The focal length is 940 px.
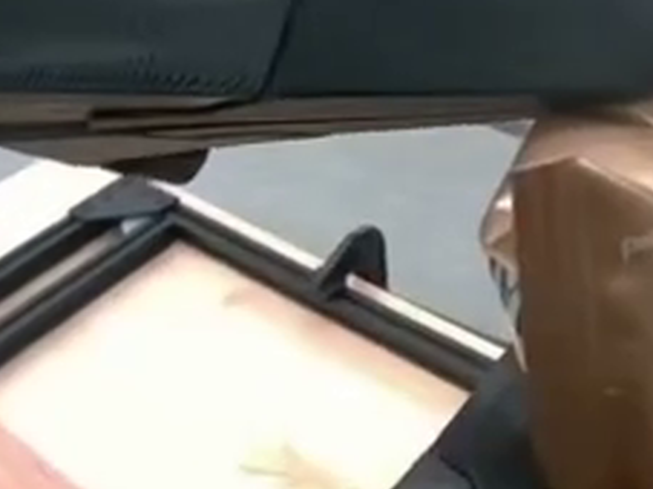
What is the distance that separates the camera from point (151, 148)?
10.8 centimetres

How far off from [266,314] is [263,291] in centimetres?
2.4

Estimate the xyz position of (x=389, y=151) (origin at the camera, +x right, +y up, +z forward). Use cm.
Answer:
(15.9, 22.7, 226.4)

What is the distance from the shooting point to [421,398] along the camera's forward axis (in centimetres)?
60.9

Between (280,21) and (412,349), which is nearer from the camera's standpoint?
(280,21)

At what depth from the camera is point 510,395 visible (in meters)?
0.087

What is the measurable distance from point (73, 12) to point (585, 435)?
0.055 meters

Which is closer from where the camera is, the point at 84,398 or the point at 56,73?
the point at 56,73

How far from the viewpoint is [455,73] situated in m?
0.082

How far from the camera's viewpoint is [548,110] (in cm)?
8.5

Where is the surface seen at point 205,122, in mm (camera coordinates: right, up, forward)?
(-11, 12, 94)

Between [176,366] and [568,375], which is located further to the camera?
[176,366]

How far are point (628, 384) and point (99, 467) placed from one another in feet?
1.833

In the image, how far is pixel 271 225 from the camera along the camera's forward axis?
6.842 feet

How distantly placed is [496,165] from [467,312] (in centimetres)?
49.7

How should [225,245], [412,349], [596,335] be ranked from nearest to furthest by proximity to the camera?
[596,335] → [412,349] → [225,245]

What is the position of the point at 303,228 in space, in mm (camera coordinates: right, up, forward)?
(-42, 36, 2068)

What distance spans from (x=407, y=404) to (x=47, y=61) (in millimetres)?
544

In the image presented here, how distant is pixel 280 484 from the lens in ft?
1.877

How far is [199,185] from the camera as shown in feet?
7.281

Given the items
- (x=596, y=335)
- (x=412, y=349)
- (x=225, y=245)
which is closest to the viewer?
(x=596, y=335)

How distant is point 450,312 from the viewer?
6.028 ft

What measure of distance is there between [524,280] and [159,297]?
2.115ft
